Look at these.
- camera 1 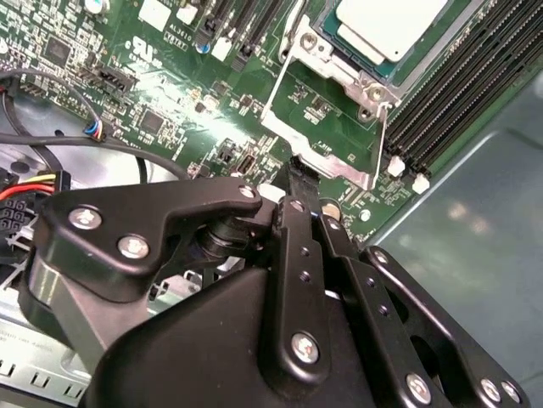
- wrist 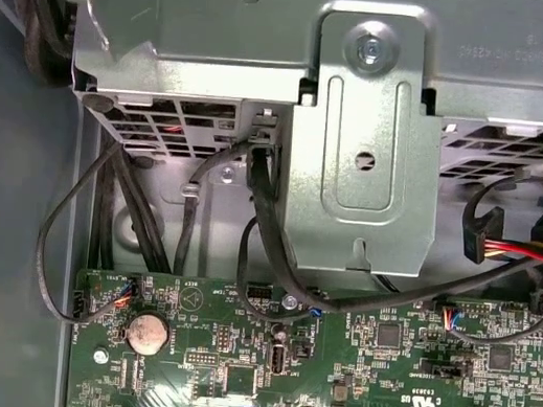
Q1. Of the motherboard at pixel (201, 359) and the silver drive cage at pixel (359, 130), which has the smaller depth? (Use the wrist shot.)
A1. The silver drive cage.

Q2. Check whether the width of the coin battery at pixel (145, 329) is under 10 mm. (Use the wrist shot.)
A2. No.

